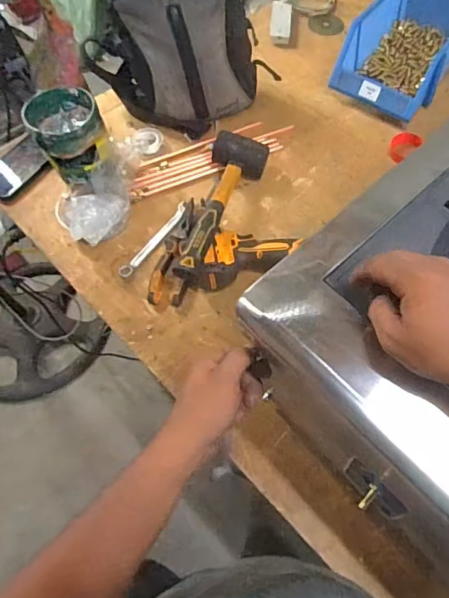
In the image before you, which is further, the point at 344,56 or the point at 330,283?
the point at 344,56

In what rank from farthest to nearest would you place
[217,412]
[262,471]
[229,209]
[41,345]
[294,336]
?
[41,345] → [229,209] → [262,471] → [217,412] → [294,336]

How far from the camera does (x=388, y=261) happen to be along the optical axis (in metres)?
0.323

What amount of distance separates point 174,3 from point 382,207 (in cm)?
56.7

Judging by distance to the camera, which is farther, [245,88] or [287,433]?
[245,88]

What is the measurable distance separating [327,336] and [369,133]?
659 mm

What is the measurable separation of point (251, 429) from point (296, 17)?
0.960 metres

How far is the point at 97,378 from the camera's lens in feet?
5.216

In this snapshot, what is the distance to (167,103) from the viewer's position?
34.15 inches

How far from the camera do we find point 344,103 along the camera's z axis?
2.986ft

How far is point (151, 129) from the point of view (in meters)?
0.909

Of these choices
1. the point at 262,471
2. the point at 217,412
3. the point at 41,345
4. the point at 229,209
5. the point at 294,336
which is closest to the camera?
the point at 294,336

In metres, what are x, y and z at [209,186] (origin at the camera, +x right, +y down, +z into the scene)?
(-0.019, -0.211, 0.844)

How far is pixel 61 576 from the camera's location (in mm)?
382

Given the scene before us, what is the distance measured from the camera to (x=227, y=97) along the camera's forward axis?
876 mm

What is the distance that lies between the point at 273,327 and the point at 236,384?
7.8 cm

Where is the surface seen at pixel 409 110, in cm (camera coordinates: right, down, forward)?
(36.0, -36.9, 80.9)

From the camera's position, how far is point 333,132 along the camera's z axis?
88.3cm

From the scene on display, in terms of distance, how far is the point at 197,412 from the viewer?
429 mm

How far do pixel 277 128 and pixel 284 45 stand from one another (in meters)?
0.264

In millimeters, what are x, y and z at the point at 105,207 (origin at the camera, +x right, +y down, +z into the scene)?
(-179, -152, 768)

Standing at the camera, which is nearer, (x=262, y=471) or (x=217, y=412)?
(x=217, y=412)

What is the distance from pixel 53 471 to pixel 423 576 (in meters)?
1.243
